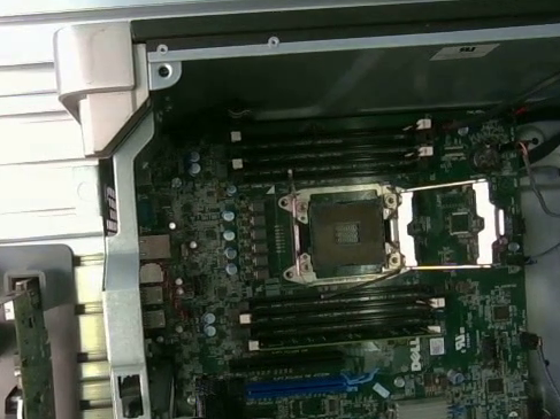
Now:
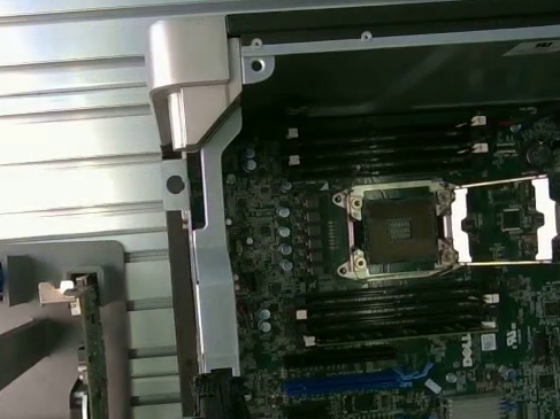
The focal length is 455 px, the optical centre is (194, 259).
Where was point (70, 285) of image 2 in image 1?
out of view
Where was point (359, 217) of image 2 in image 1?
[305, 221]
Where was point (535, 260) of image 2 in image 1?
[477, 264]
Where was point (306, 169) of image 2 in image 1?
[251, 172]
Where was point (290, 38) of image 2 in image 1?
[196, 44]
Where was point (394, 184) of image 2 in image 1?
[341, 187]
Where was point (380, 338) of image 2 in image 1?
[326, 342]
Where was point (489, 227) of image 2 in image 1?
[437, 231]
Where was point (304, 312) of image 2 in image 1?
[247, 317]
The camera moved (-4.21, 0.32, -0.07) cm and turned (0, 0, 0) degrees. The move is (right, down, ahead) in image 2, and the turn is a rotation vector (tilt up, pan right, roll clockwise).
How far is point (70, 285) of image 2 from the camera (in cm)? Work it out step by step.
Match in image 1: out of view, so can't triangulate
Depth ≈ 24.5 cm
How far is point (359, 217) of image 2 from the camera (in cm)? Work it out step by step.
Match in image 1: (305, 221)
Lens distortion: small
With the camera's turn undone = (305, 221) rotated by (0, 0, 0) degrees = (305, 221)
Shift in x = 305 - 359 = -54 px
Pixels from centre = 305 - 194 = 111 px
Depth = (focal length * move right - pixels from centre * move ahead) / shift = (455 * (-4.21) - 111 * (-0.07)) / (-54) = (-1915.55 - (-7.77)) / (-54) = -1907.78 / (-54) = 35.3 cm
